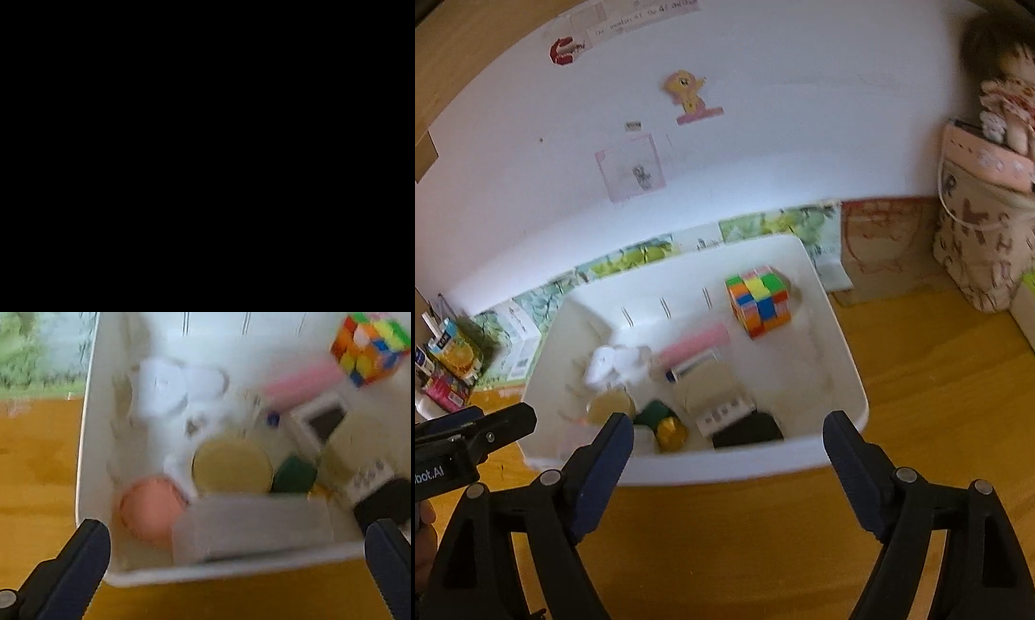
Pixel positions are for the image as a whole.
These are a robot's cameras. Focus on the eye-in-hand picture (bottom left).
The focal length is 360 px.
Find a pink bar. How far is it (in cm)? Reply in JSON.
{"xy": [299, 381], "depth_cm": 30.2}
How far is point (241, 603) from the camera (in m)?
0.228
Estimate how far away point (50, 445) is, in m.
0.266
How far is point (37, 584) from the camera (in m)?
0.073
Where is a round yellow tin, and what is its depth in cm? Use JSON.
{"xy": [231, 467], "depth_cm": 22.7}
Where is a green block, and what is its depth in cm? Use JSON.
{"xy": [294, 474], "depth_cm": 24.1}
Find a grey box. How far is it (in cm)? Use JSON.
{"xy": [253, 527], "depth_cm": 18.5}
